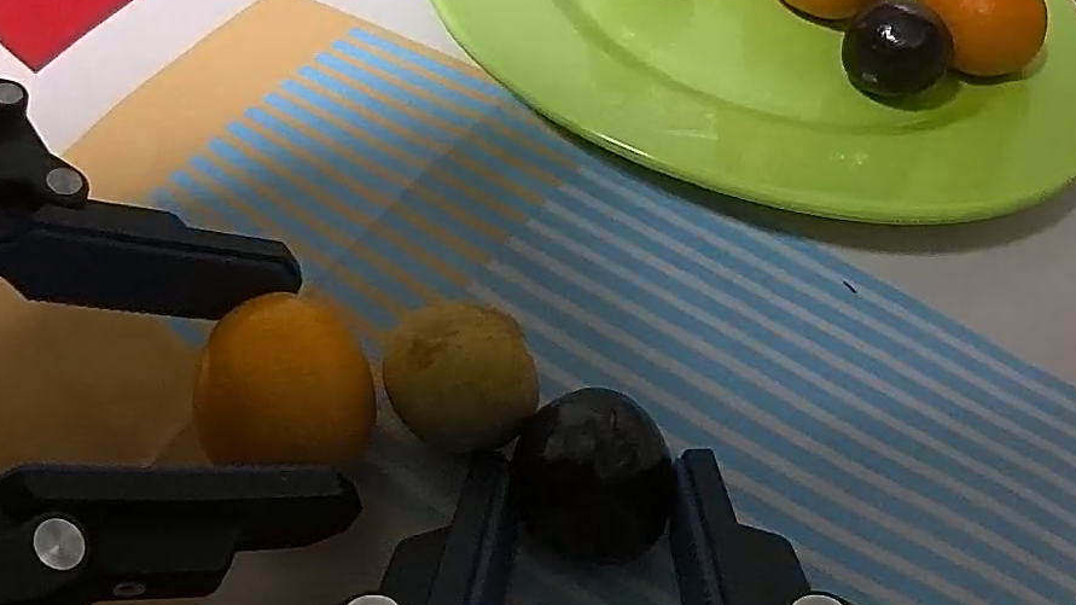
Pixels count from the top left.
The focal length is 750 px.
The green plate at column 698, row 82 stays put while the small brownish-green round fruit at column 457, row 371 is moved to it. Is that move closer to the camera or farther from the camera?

Farther

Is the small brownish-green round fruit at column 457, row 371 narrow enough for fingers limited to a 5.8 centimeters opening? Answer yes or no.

Yes

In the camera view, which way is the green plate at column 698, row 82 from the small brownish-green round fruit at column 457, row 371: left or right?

Right

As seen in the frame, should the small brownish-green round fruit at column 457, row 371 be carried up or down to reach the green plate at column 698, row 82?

Up

